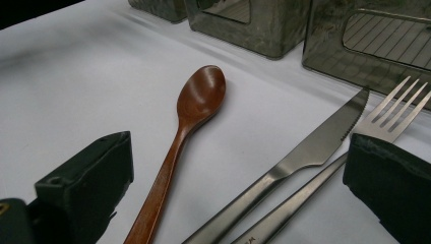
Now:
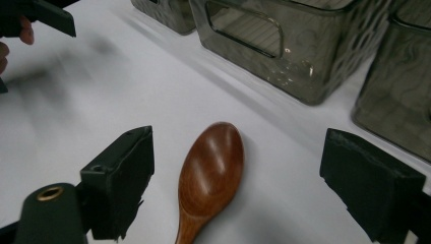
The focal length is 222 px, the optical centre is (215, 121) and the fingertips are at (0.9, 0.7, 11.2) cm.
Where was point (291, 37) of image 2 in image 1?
[256, 4]
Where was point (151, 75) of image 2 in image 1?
[149, 49]
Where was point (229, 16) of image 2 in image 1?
out of view
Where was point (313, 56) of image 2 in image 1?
[272, 17]
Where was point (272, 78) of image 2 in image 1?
[246, 43]
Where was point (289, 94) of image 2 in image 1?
[258, 53]
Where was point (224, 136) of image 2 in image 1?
[212, 70]
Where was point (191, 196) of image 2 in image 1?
[188, 104]
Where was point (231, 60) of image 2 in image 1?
[214, 36]
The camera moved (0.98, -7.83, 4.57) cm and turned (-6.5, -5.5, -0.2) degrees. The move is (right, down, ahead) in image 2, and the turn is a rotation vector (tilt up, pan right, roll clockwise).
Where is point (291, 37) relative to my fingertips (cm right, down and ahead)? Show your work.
Same point in image 1: (256, 4)
Lens distortion: small
Corrected for the turn = (256, 4) rotated by (6.5, 5.5, 0.2) degrees = (283, -34)
Parallax in y = -34 - 37 = -71 px
Pixels from centre = -34 - 121 = -155 px
Depth = (focal length * move down - pixels from centre * move ahead) / parallax = (222 * (-7.83) - (-155) * 4.57) / (-71) = (-1738.26 - (-708.35)) / (-71) = -1029.91 / (-71) = 14.5 cm
Right of the camera = (x - centre x) * depth / focal length = (291 - 215) * 14.5 / 222 = 5.0 cm
Down from the camera = (y - centre y) * depth / focal length = (37 - 121) * 14.5 / 222 = -5.5 cm
From the fingertips = (right, down, depth) - fingertips = (5.0, -5.5, 14.5) - (0.9, 0.7, 11.2) = (4.1, -6.2, 3.3) cm
Between the fingers? no
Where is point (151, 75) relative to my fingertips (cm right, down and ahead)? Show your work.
Same point in image 1: (149, 49)
Lens distortion: small
Corrected for the turn = (149, 49) rotated by (6.5, 5.5, 0.2) degrees = (170, 22)
Parallax in y = 22 - 75 = -53 px
Pixels from centre = 22 - 121 = -99 px
Depth = (focal length * move down - pixels from centre * move ahead) / parallax = (222 * (-7.83) - (-99) * 4.57) / (-53) = (-1738.26 - (-452.43)) / (-53) = -1285.83 / (-53) = 24.3 cm
Right of the camera = (x - centre x) * depth / focal length = (151 - 215) * 24.3 / 222 = -7.0 cm
Down from the camera = (y - centre y) * depth / focal length = (75 - 121) * 24.3 / 222 = -5.0 cm
From the fingertips = (right, down, depth) - fingertips = (-7.0, -5.0, 24.3) - (0.9, 0.7, 11.2) = (-7.9, -5.7, 13.1) cm
Between the fingers? no
